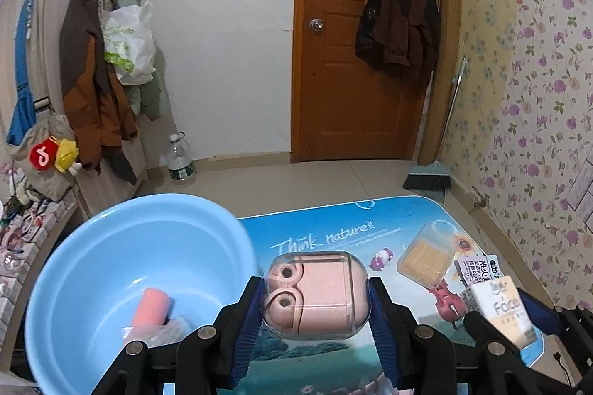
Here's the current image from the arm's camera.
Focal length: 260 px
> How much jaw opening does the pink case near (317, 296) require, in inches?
approximately 1.7 inches
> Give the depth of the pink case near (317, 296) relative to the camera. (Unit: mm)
approximately 99 millimetres
